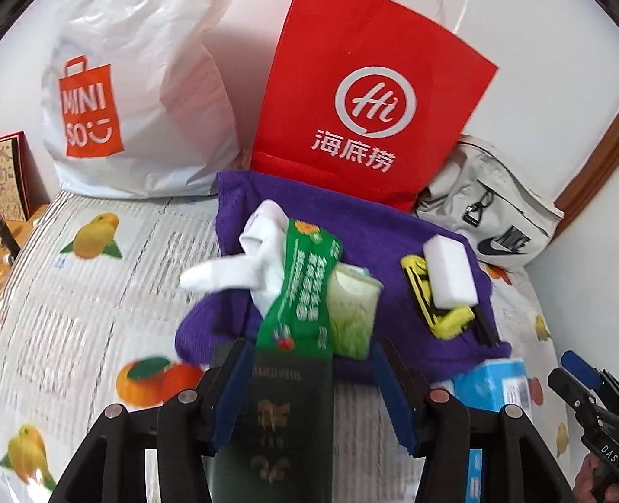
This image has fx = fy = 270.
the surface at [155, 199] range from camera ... 27.3 cm
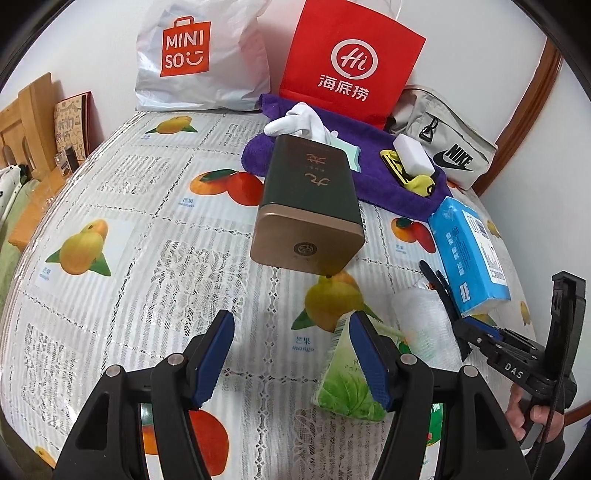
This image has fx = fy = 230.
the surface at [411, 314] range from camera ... 20.3 cm
